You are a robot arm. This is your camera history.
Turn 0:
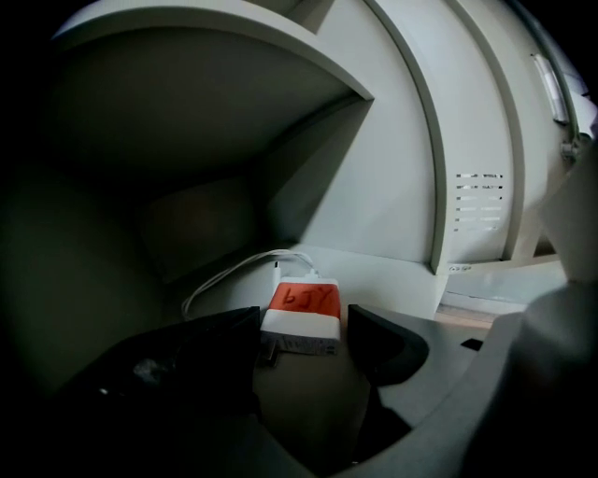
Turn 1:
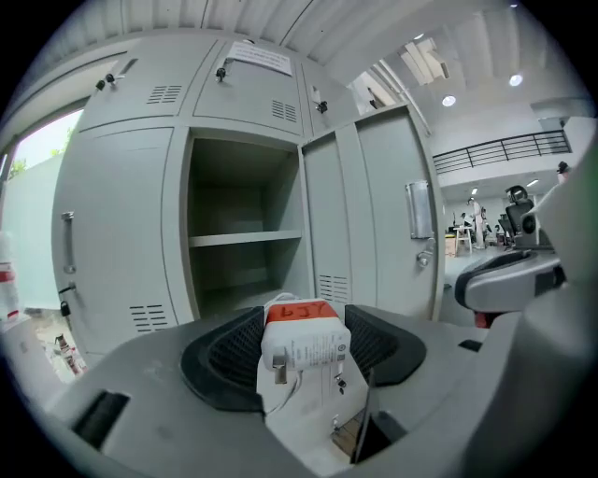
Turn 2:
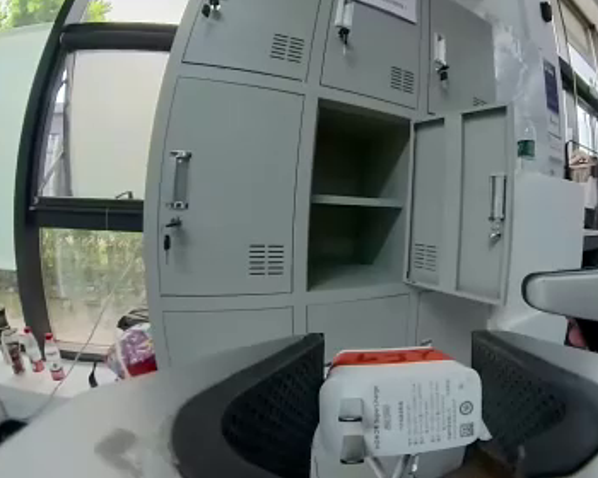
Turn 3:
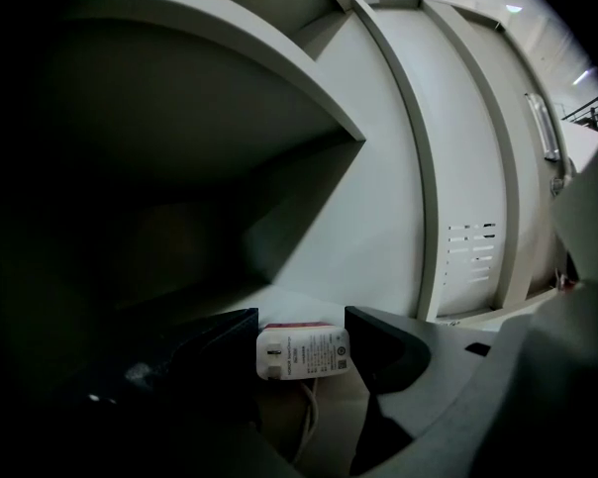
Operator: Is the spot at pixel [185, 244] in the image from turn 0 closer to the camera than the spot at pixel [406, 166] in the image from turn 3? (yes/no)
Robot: no
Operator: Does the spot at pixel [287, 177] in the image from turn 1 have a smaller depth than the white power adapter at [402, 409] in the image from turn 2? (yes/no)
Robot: no
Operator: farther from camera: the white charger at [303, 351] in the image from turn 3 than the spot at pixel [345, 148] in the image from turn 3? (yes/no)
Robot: no
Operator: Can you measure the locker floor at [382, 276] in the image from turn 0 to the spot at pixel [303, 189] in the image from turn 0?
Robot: 17.8 centimetres
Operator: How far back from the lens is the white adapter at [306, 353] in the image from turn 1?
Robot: 6.5 centimetres
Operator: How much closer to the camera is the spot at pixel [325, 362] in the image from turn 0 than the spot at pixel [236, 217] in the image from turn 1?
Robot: 52.1 centimetres
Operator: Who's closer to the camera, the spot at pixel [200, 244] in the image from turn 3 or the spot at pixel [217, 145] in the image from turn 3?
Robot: the spot at pixel [217, 145] in the image from turn 3
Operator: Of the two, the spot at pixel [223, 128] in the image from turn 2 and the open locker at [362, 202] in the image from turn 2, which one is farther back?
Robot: the open locker at [362, 202] in the image from turn 2
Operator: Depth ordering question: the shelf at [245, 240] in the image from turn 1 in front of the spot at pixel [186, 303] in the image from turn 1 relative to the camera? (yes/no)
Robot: no
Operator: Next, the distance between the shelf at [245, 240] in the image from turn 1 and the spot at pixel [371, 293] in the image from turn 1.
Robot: 26.5 centimetres
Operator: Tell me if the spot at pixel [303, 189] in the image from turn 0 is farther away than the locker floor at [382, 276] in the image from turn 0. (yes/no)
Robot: yes
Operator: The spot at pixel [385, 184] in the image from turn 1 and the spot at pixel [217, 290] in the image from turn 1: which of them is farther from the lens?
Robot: the spot at pixel [217, 290] in the image from turn 1
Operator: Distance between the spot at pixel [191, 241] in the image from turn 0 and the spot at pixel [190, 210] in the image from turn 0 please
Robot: 7.1 centimetres
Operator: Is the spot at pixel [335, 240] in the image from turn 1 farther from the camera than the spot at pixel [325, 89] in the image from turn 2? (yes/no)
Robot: no
